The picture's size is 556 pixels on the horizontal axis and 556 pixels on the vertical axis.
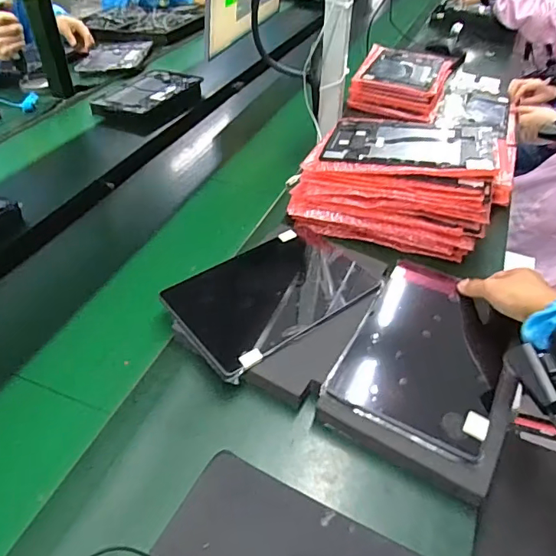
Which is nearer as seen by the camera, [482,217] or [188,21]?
[482,217]

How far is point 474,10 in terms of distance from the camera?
153.8 centimetres

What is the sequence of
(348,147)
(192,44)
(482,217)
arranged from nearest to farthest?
1. (482,217)
2. (348,147)
3. (192,44)

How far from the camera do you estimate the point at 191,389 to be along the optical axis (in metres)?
0.56

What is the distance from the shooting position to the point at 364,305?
635 mm

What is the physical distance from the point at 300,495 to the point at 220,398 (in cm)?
13.9

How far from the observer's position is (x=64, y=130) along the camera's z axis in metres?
1.14

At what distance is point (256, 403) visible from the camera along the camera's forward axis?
0.56 metres

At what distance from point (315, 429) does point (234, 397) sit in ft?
0.32

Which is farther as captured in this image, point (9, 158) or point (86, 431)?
point (9, 158)

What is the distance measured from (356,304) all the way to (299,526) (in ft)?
0.91

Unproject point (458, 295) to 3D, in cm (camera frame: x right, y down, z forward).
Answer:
(24.1, 2.4, 65.0)

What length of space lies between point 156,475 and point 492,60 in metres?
1.61

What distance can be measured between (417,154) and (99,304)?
0.51m

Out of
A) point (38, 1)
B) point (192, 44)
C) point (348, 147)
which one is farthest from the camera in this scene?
point (192, 44)

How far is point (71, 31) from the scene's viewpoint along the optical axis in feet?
4.54

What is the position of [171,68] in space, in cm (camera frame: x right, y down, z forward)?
(-28.8, -56.8, 132.2)

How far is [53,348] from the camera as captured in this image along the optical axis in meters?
0.62

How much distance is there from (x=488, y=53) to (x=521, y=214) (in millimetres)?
633

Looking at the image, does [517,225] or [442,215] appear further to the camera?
[517,225]

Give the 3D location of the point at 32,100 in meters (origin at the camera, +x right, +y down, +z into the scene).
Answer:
(-0.571, -0.412, 1.133)

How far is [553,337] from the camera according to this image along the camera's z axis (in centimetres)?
48.8

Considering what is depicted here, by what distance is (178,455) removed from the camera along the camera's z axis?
516mm
